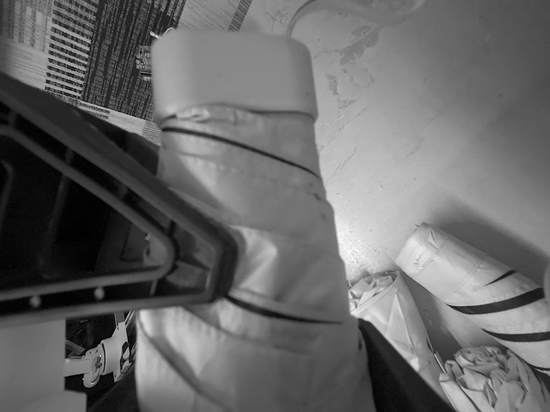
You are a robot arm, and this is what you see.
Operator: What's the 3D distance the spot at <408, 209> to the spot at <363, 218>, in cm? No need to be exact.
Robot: 6cm
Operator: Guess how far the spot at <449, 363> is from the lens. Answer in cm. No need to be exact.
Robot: 22cm
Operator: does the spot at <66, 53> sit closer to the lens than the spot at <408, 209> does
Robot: nope
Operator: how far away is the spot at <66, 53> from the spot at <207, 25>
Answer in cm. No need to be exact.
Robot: 31cm
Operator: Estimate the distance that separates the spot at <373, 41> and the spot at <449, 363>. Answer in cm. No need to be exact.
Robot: 37cm
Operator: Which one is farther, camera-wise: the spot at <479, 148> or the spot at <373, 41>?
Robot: the spot at <373, 41>
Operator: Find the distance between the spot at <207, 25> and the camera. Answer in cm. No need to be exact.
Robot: 57cm
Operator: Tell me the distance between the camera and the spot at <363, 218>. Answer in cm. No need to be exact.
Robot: 32cm
